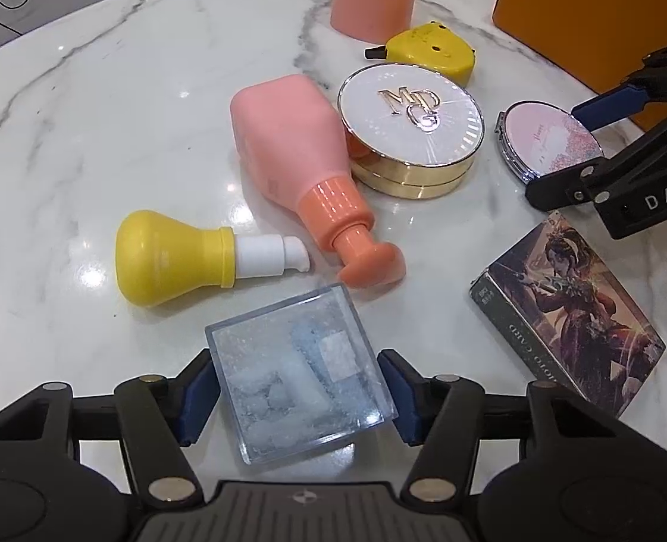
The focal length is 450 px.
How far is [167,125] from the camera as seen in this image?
22.4cm

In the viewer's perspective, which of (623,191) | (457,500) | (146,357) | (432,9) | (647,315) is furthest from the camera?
(432,9)

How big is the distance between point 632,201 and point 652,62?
130 mm

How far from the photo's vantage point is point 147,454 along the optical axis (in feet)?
0.23

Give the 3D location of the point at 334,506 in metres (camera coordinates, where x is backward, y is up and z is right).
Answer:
(-0.058, -0.034, 0.001)

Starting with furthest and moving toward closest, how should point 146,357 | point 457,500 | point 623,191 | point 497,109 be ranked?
1. point 497,109
2. point 146,357
3. point 623,191
4. point 457,500

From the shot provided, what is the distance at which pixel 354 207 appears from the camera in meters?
0.17

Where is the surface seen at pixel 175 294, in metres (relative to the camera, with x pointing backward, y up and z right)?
(-0.161, -0.009, -0.060)

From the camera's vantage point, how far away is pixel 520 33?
0.28m

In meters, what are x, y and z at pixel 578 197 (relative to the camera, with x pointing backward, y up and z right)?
(-0.185, 0.033, 0.117)

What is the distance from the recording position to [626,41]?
0.737ft

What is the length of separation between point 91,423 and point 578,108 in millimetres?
287

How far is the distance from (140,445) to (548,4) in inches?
13.52

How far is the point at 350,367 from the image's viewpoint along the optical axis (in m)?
0.12

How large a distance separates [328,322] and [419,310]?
68 millimetres

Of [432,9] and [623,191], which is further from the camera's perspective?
[432,9]

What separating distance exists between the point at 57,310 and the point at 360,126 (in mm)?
162

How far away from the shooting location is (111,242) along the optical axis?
190mm

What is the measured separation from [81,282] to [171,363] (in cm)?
6.0

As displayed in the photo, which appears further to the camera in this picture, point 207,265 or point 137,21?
point 137,21

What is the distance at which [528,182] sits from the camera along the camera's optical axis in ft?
0.70

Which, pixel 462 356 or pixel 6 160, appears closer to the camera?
pixel 462 356

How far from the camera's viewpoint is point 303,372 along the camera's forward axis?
4.88 inches
